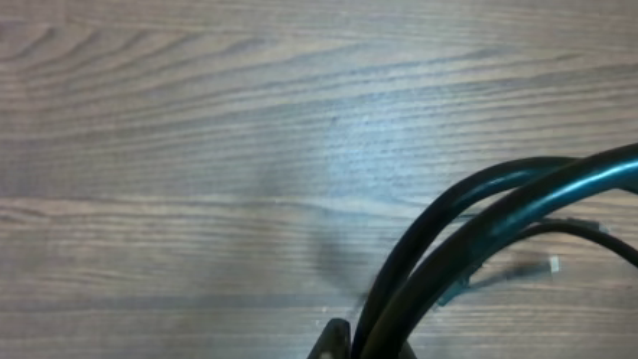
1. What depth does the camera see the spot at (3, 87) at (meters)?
0.353m
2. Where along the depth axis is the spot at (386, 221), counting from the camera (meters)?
0.357m
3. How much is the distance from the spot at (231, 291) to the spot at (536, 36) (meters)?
0.313m
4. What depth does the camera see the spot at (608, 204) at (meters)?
0.363m
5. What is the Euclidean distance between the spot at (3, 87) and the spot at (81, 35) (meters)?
0.064m
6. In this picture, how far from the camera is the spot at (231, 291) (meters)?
0.352m
